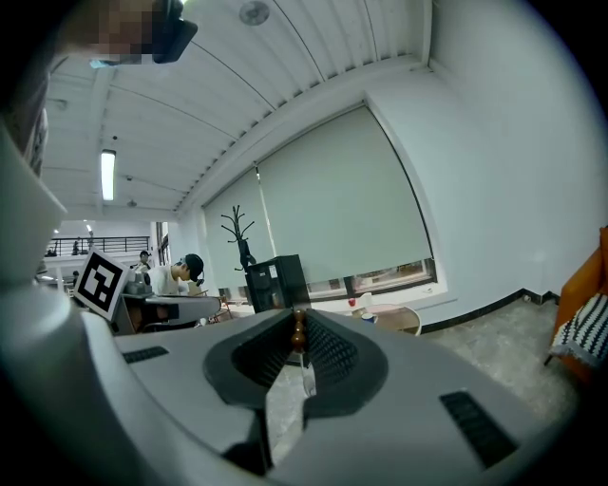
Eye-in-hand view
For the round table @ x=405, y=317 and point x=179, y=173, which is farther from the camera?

point x=179, y=173

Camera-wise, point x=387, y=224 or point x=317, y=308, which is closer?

point x=387, y=224

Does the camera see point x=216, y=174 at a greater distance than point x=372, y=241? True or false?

True

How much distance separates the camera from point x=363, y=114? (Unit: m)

1.32

